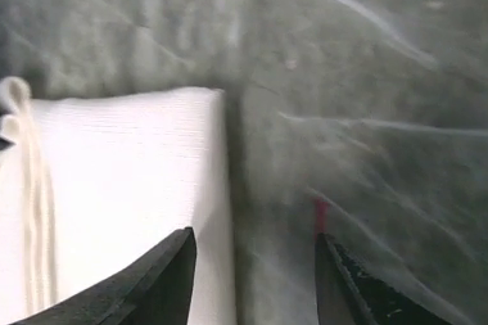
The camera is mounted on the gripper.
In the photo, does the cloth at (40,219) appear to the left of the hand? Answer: yes
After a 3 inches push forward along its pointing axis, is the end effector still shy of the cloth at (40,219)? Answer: no
